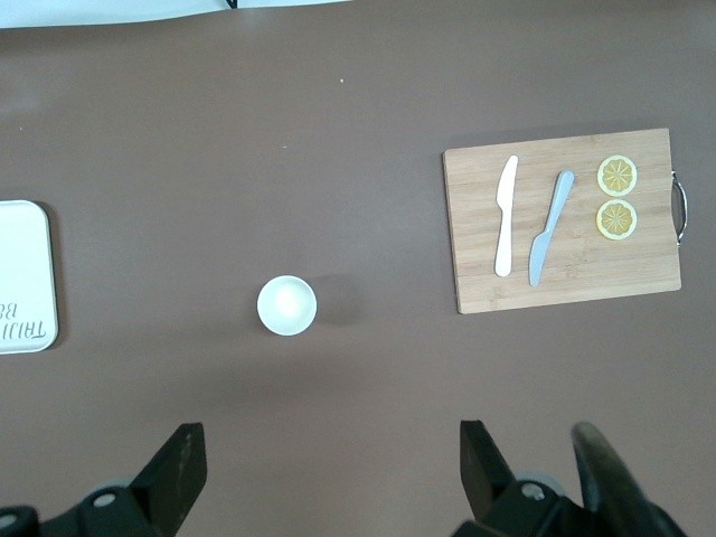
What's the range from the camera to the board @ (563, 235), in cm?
61.9
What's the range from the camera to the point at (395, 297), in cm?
63.6
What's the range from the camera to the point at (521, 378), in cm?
64.0
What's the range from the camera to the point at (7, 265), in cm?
62.5
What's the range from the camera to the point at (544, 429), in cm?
64.2
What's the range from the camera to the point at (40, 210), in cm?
62.1
